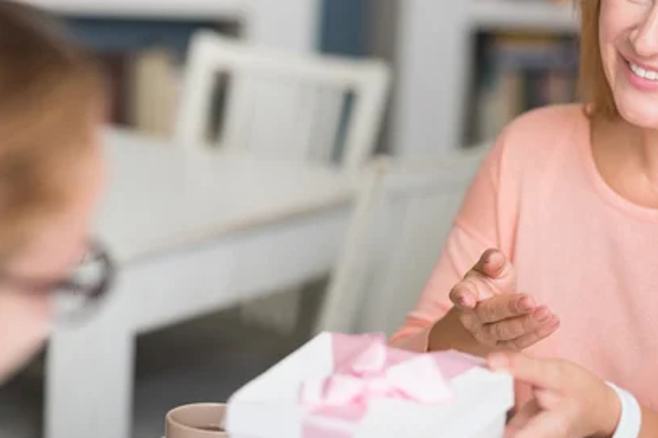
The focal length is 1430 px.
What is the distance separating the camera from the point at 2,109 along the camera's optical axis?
0.75m

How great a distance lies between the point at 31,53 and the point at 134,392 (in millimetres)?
1733

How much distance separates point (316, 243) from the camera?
7.93 feet

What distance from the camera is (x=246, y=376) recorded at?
8.22ft

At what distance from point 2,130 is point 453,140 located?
120 inches

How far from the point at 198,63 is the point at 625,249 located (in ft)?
5.28

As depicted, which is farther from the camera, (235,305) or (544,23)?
(544,23)

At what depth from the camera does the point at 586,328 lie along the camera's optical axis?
1.52 metres

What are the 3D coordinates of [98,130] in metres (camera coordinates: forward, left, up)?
(0.84, 0.13, 0.05)

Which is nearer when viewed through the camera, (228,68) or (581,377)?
(581,377)

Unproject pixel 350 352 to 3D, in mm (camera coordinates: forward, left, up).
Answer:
(1059, -16, -99)

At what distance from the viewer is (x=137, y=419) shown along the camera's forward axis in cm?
237

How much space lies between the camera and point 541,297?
61.2 inches

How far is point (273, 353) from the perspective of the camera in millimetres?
2573

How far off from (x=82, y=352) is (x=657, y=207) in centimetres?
90

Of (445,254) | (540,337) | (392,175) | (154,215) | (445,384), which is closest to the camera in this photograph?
(445,384)

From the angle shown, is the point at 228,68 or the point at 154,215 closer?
the point at 154,215

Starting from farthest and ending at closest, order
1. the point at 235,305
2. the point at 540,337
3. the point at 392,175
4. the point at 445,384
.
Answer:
1. the point at 235,305
2. the point at 392,175
3. the point at 540,337
4. the point at 445,384

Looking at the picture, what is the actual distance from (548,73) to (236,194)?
1604 mm

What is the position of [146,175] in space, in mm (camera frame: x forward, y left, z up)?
(2533, 323, 77)

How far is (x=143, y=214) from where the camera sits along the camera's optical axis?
225 cm

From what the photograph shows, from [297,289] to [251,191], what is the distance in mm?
451

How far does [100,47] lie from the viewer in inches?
150
